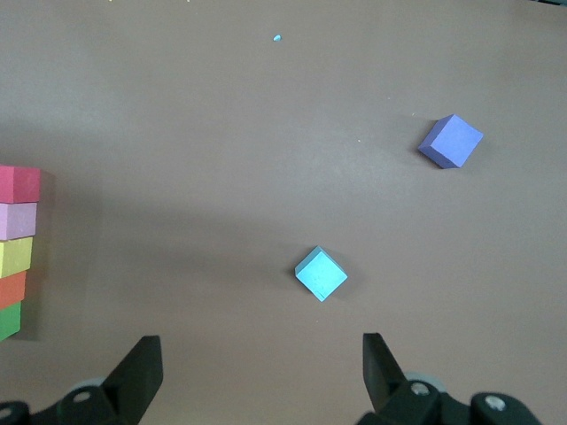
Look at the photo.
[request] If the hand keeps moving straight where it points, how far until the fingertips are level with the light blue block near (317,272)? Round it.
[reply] 15 inches.
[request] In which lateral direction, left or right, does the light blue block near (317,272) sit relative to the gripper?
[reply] Right.
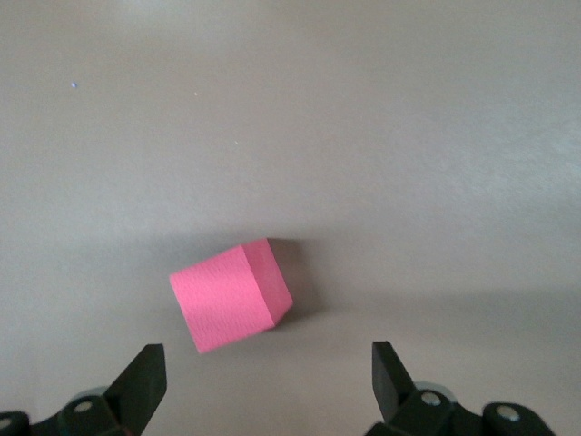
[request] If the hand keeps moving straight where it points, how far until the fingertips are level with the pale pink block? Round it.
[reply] 3 inches.
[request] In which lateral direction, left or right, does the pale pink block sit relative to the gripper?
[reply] Left.
